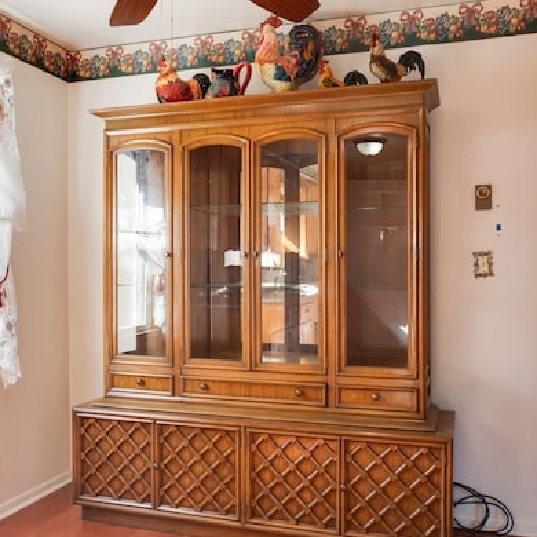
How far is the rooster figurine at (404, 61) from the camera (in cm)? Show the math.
Edge pixels: (369, 62), (425, 63)
Real span: about 25.7 cm
Apparent span = sqrt((425 - 369)^2 + (63 - 62)^2) = 56 px
Focal length: about 570 px
Distance = focal length * real span / apparent span = 570 * 25.7 / 56 = 261.6 cm
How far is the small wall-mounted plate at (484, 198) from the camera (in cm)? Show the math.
Edge pixels: (483, 183), (483, 210)
Real span: about 13.1 cm
Apparent span = 210 - 183 = 27 px
Distance = focal length * real span / apparent span = 570 * 13.1 / 27 = 276.6 cm
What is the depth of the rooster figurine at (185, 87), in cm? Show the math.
Edge pixels: (154, 83), (210, 83)
Real span: about 28.1 cm
Apparent span = 210 - 154 = 56 px
Distance = focal length * real span / apparent span = 570 * 28.1 / 56 = 286.0 cm
